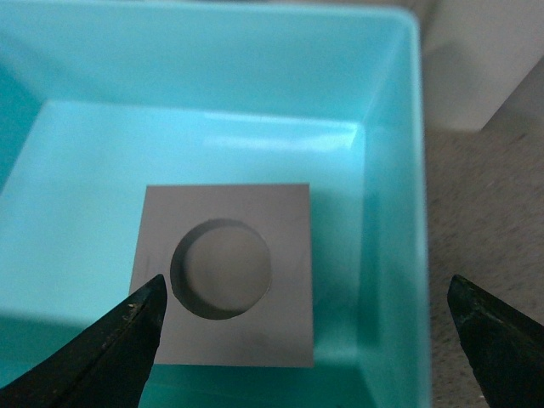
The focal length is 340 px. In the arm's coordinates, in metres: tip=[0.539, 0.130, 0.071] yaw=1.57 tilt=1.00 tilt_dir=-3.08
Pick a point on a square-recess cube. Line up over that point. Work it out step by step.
Square-recess cube: pixel (229, 248)
Spot straight below the gripper: (300, 318)
Error right in the image ~ -0.036 m
Error up in the image ~ 0.036 m
Image right, in the arm's axes = (cos(yaw), sin(yaw)) = (cos(1.57), sin(1.57)) = (0.001, 1.000)
Image up, in the arm's axes = (-sin(yaw), cos(yaw)) = (-1.000, 0.001)
Move = error right * image right + error up * image up = -0.036 * (0.001, 1.000) + 0.036 * (-1.000, 0.001) = (-0.036, -0.036) m
Goal = tip + move = (0.539, 0.130) + (-0.036, -0.036) = (0.503, 0.094) m
Distance to move = sqrt((-0.036)**2 + (-0.036)**2) = 0.051 m
Lined up already (within 0.02 m)? 0.051 >= 0.02, so no
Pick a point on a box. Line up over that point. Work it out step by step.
Box: pixel (127, 95)
Spot straight below the gripper: (300, 318)
Error right in the image ~ -0.145 m
Error up in the image ~ 0.191 m
Image right, in the arm's axes = (cos(yaw), sin(yaw)) = (cos(1.57), sin(1.57)) = (0.001, 1.000)
Image up, in the arm's axes = (-sin(yaw), cos(yaw)) = (-1.000, 0.001)
Move = error right * image right + error up * image up = -0.145 * (0.001, 1.000) + 0.191 * (-1.000, 0.001) = (-0.191, -0.145) m
Goal = tip + move = (0.539, 0.130) + (-0.191, -0.145) = (0.348, -0.015) m
Distance to move = sqrt((-0.191)**2 + (-0.145)**2) = 0.240 m
Lined up already (within 0.02 m)? 0.240 >= 0.02, so no
